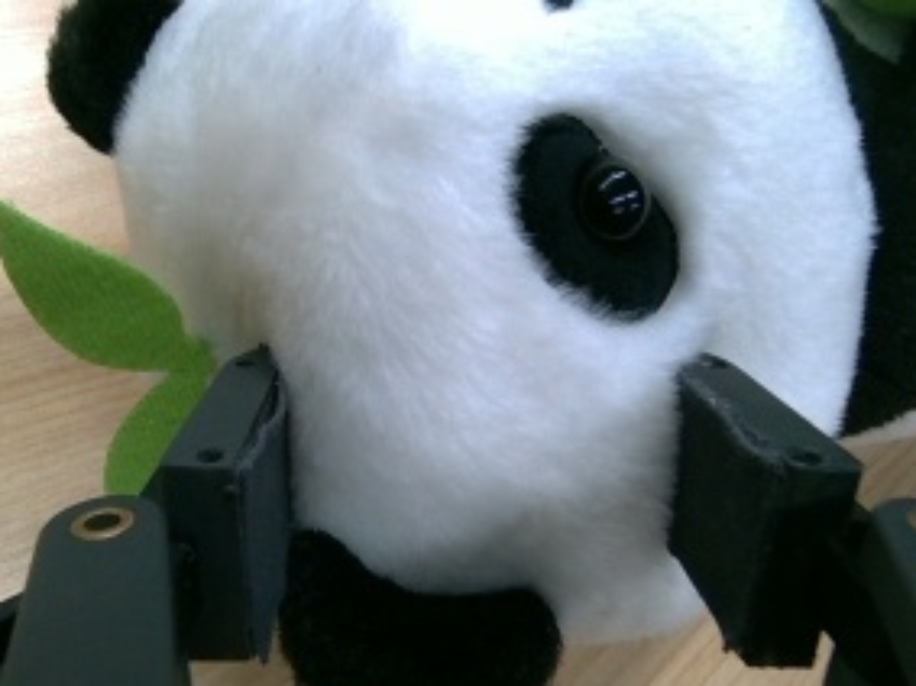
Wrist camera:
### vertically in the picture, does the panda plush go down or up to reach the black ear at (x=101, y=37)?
Up

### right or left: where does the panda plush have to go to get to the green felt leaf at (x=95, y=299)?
Left

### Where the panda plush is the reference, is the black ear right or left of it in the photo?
Left

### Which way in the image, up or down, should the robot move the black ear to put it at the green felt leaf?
Down

